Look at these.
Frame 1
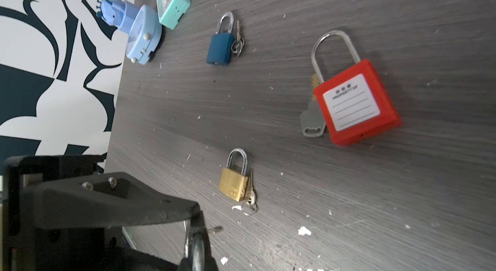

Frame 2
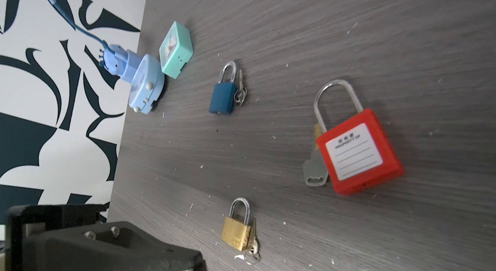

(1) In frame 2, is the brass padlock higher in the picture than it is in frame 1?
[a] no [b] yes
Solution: a
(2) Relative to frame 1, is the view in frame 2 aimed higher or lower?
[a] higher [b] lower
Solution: a
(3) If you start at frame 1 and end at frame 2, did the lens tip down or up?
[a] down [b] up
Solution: b
